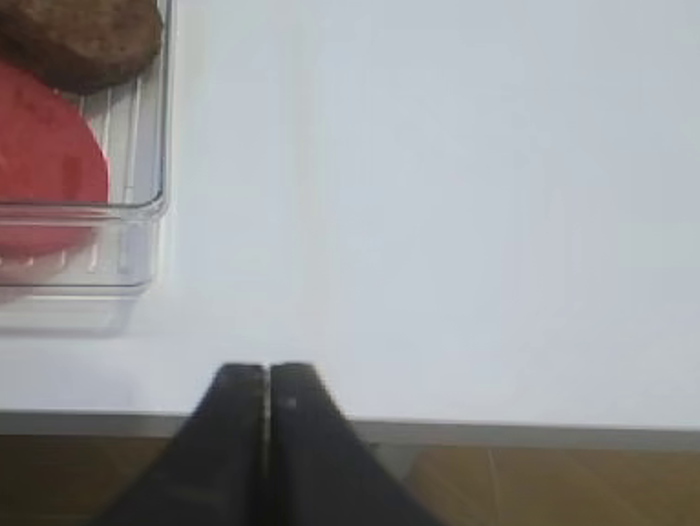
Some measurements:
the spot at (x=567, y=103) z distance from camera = 16 inches
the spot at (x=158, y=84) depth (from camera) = 15 inches
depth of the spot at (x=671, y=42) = 18 inches
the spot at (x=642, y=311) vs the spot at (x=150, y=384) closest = the spot at (x=150, y=384)
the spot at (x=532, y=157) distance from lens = 15 inches
